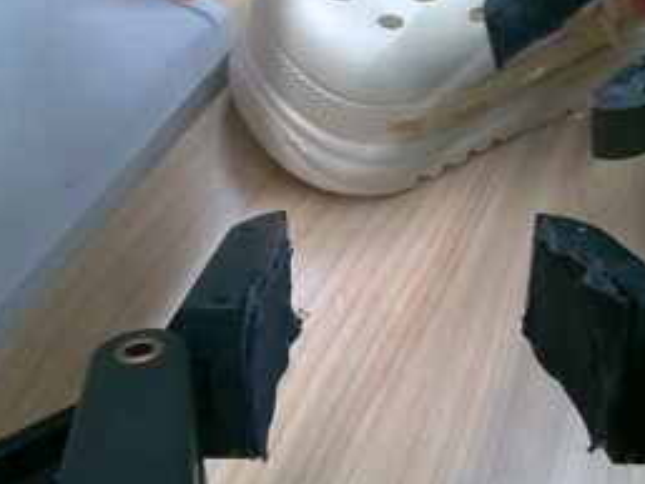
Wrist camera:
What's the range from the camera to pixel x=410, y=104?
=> 188 millimetres
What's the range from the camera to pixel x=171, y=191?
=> 206 millimetres
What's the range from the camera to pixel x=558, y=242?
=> 91 millimetres
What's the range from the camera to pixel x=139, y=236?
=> 194 millimetres
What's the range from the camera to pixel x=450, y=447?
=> 175 millimetres
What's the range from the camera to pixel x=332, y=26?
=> 175 millimetres
